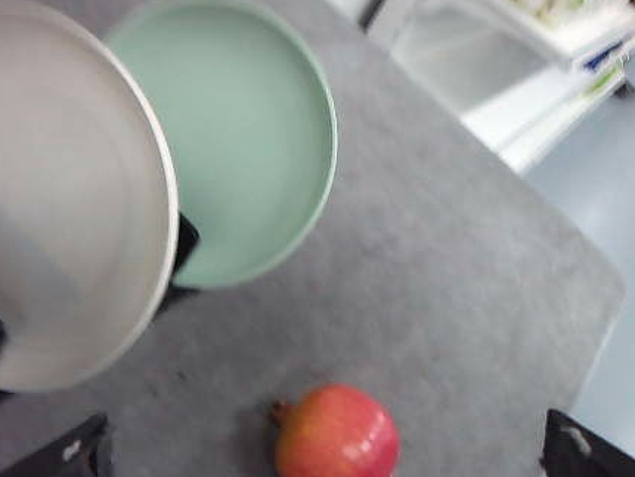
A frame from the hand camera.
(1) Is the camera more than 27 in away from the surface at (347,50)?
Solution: yes
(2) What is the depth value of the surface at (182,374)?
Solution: around 18.4 in
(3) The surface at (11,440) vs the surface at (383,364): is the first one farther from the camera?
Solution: no
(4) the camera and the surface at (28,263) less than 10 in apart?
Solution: no
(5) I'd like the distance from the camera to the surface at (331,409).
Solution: around 16.7 in
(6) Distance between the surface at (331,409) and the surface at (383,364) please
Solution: around 6.0 in
